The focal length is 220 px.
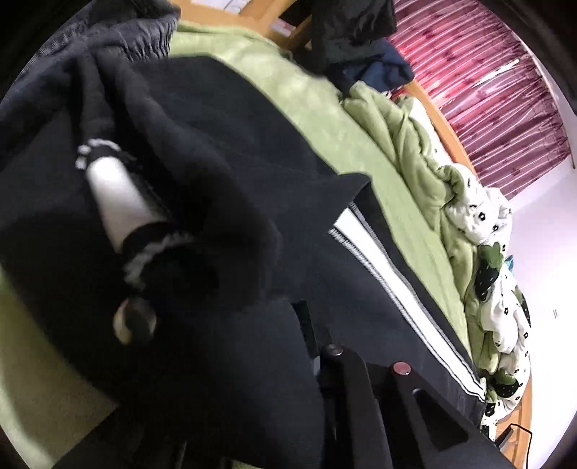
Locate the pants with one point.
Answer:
(223,202)

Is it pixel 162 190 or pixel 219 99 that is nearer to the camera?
pixel 162 190

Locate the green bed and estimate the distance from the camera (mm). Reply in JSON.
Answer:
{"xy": [324, 119], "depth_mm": 313}

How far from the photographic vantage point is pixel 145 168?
78 mm

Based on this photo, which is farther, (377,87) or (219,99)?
(377,87)

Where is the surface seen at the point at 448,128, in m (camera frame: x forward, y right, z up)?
(0.569, 0.615, 0.462)

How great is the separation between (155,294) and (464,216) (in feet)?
2.294

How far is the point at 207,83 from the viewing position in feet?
0.429

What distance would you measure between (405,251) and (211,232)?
0.936 feet

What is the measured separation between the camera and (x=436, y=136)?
0.546 m

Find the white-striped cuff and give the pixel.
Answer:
(118, 202)

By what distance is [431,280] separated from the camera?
1.109 ft

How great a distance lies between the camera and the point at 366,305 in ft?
0.528

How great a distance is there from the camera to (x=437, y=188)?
471 mm

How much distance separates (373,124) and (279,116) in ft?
1.356

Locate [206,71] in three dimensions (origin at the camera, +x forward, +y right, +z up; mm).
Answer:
(132, -66, 150)

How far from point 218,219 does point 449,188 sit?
65.2cm

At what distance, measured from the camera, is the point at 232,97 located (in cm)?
14.5

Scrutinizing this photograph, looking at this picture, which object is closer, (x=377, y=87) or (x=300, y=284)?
(x=300, y=284)

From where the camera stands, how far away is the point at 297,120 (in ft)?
0.782
